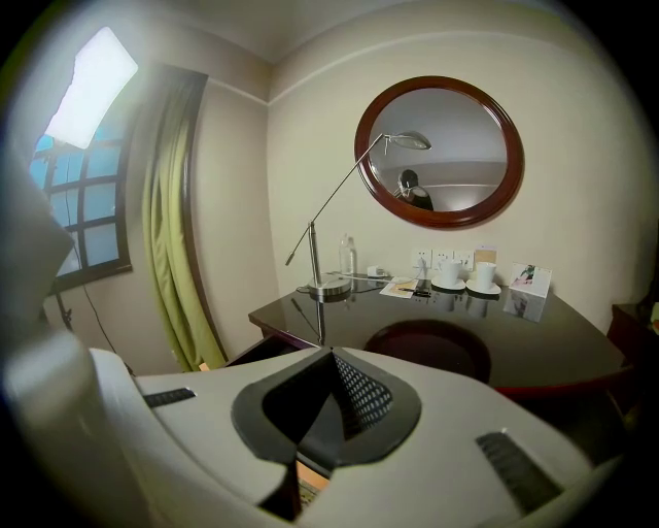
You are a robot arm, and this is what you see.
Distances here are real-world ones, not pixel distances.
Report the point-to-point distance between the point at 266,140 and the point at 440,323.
approximately 158.9 centimeters
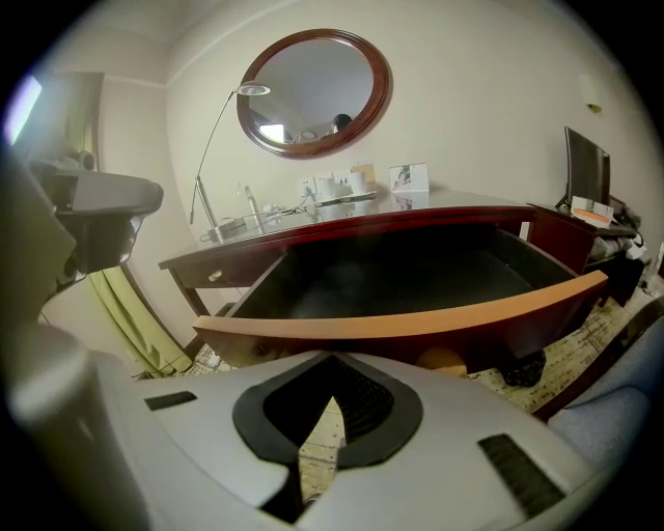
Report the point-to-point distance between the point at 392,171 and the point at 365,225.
approximately 54.9 centimeters
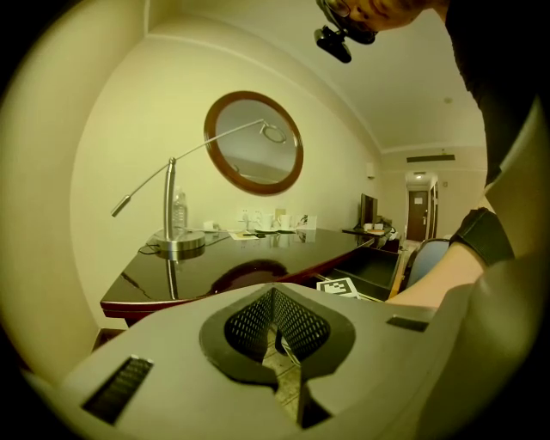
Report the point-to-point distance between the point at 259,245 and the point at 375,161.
approximately 340.8 centimeters
